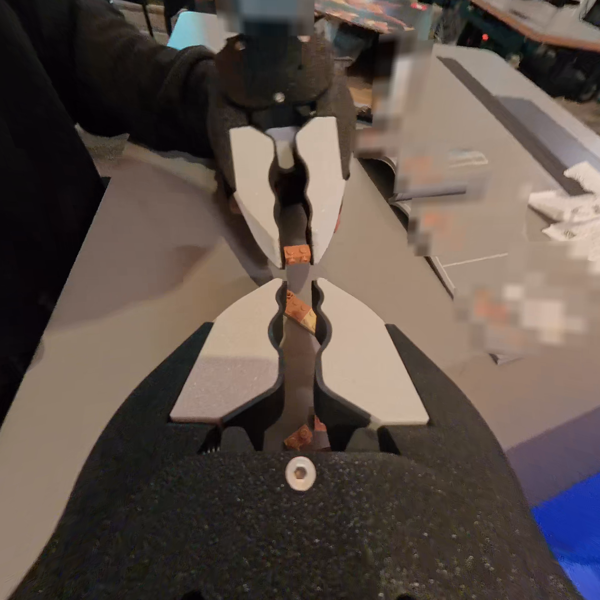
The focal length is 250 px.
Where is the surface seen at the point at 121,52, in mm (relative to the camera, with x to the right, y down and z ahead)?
(-170, -235, 239)

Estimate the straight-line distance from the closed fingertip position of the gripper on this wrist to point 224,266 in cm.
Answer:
10.0

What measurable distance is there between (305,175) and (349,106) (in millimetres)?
50

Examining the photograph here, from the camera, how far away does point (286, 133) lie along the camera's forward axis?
0.179m

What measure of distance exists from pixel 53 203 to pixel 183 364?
0.709 feet

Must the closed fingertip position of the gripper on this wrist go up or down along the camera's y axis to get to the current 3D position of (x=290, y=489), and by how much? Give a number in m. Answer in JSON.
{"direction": "down", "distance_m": 0.045}

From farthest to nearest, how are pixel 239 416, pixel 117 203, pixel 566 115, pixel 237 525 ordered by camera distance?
pixel 566 115 → pixel 117 203 → pixel 239 416 → pixel 237 525

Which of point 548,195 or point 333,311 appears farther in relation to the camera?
point 548,195

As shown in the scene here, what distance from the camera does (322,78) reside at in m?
0.157

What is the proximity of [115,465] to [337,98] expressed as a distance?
0.671 ft

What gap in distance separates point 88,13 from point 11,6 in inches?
2.19

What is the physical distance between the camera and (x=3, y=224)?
0.510ft

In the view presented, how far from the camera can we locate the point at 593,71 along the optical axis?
1.810 meters

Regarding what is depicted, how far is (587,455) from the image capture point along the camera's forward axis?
0.174m

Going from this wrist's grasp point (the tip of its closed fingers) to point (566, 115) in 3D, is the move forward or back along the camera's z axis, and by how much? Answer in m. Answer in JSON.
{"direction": "forward", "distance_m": 0.342}

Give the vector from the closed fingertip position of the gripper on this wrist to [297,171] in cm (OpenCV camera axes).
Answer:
(-0.1, -7.7, 2.6)

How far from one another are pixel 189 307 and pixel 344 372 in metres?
0.155

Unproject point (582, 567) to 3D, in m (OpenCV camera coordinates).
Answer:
(0.113, 0.107, 0.100)

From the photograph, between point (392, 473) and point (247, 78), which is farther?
point (247, 78)

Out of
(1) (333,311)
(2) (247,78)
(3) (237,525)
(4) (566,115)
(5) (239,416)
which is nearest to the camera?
(3) (237,525)

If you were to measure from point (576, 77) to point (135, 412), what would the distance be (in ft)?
10.706

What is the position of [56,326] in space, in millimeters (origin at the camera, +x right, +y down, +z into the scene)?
(-169, 19, 175)

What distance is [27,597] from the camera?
0.038 m

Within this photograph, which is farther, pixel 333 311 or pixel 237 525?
pixel 333 311

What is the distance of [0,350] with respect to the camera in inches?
5.84

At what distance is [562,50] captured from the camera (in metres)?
1.671

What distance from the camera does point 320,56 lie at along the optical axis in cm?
15.8
